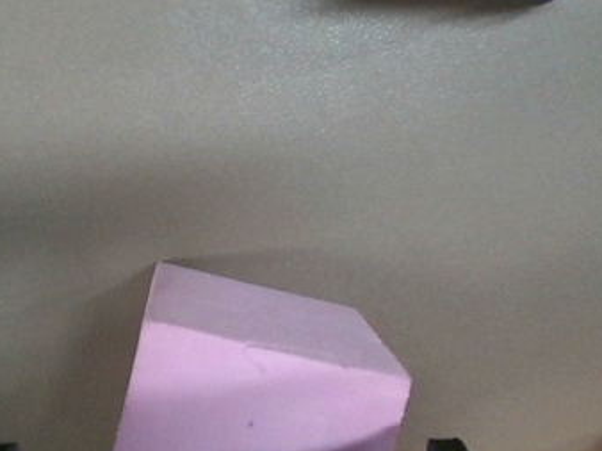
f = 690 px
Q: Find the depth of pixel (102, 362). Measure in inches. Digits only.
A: 8.1
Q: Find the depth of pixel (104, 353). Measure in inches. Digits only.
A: 8.1
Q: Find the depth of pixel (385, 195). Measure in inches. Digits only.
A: 8.2
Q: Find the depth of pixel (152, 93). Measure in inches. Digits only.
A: 7.7
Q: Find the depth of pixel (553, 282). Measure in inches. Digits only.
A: 8.7
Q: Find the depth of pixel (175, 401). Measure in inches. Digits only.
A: 5.9
